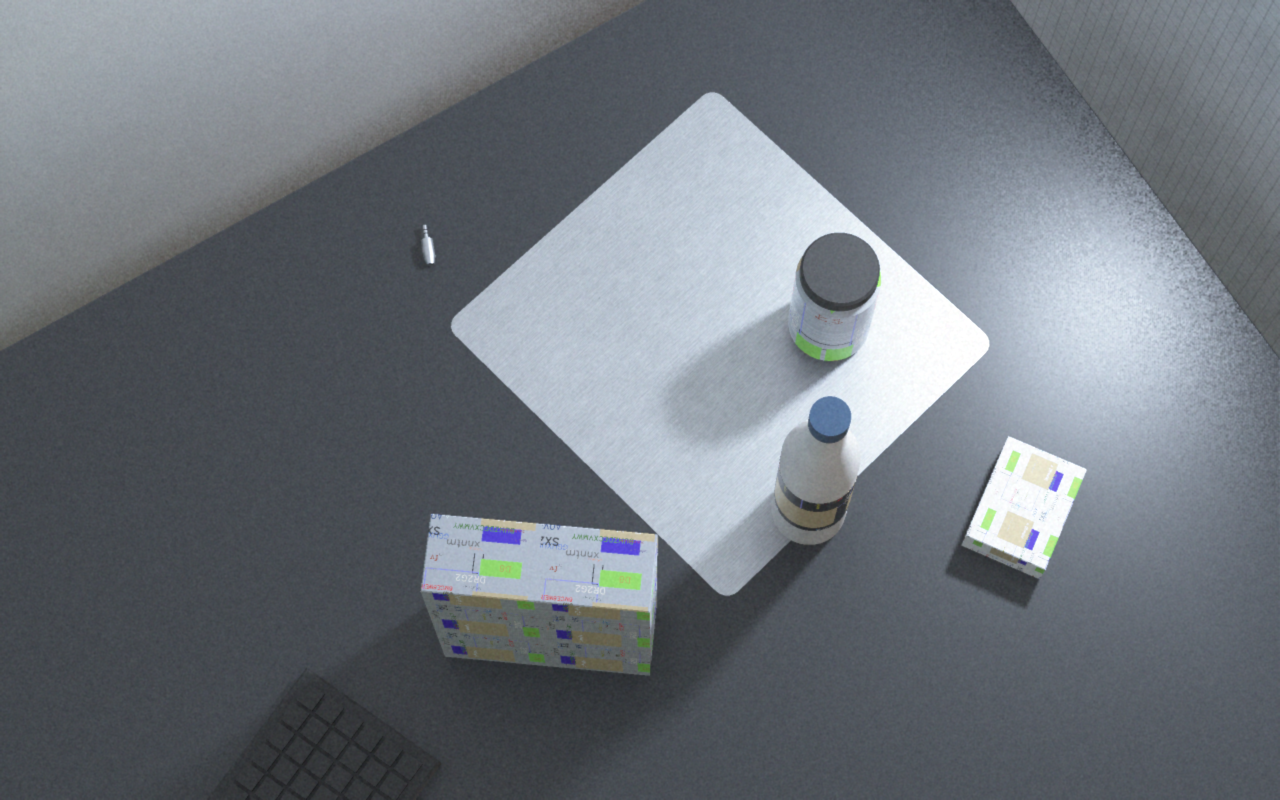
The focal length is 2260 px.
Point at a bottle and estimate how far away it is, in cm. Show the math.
Location: (816, 474)
Opposite edges: (779, 462), (856, 477)
Size in the image = √((856 − 779)² + (477 − 462)²) = 78 px
Physical size ≈ 5.9 cm
Depth = focal length × physical size / size in the image = 2260 × 5.9 / 78 = 170.9 cm
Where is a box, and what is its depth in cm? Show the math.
Location: (1024, 507)
Opposite edges: (1001, 562), (1047, 453)
Size in the image = √((1047 − 1001)² + (562 − 453)²) = 118 px
Physical size ≈ 9.7 cm
Depth = focal length × physical size / size in the image = 2260 × 9.7 / 118 = 185.8 cm
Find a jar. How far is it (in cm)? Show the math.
Location: (834, 296)
Opposite edges: (793, 286), (875, 306)
Size in the image = √((875 − 793)² + (306 − 286)²) = 84 px
Physical size ≈ 6.6 cm
Depth = focal length × physical size / size in the image = 2260 × 6.6 / 84 = 177.6 cm
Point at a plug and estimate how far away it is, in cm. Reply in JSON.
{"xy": [428, 248], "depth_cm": 189.2}
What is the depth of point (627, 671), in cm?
177.4
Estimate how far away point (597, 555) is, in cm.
160.1
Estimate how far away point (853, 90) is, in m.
1.950
